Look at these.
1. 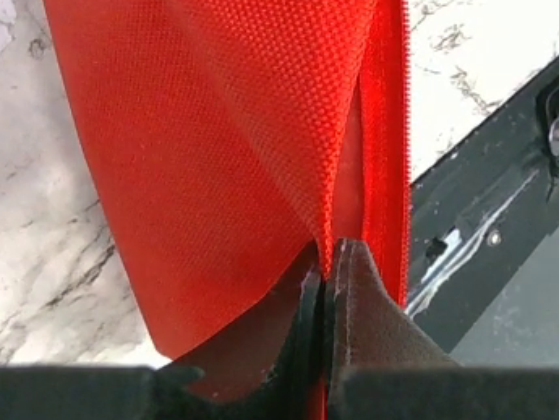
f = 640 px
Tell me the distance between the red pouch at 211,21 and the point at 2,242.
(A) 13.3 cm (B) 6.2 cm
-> (A)
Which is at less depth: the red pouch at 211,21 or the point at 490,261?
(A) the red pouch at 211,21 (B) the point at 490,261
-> (A)
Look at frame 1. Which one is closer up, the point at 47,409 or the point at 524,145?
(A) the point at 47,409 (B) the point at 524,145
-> (A)
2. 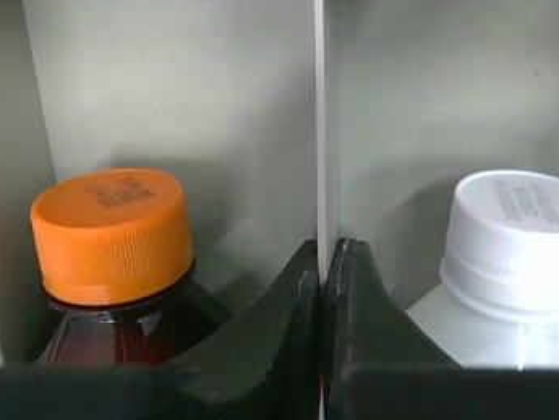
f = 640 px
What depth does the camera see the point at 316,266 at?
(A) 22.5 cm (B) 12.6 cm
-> (B)
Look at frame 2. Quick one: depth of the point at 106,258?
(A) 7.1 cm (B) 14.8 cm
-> (B)
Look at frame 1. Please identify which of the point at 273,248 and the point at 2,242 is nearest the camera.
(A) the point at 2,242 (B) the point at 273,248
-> (B)
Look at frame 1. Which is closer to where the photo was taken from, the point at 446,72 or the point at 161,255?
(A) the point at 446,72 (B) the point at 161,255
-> (B)
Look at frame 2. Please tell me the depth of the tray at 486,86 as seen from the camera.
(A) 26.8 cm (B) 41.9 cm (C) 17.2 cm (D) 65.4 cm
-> (C)
